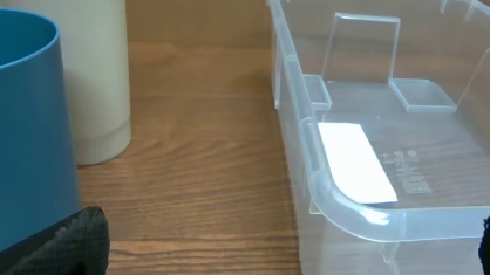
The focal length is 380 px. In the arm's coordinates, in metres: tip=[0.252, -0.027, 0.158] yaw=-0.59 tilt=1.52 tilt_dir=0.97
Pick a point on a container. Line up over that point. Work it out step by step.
Container: at (426, 151)
Going straight down, the gripper lands: below the picture
Offset right in the picture ≈ 0.159 m
Offset up in the picture ≈ 0.257 m
Picture right, in the arm's axes = (cos(yaw), sin(yaw)) = (cos(-0.59), sin(-0.59)) = (0.831, -0.556)
Picture up, in the arm's axes = (-sin(yaw), cos(yaw)) = (0.556, 0.831)
Move = offset right · picture right + offset up · picture up = 0.159 · (0.831, -0.556) + 0.257 · (0.556, 0.831) = (0.275, 0.125) m
New position = tip + move = (0.252, -0.027) + (0.275, 0.125) = (0.527, 0.098) m
Distance to move = √(0.275² + 0.125²) = 0.302 m
Lined up before the move (within 0.02 m)? 0.302 ≥ 0.02, so no
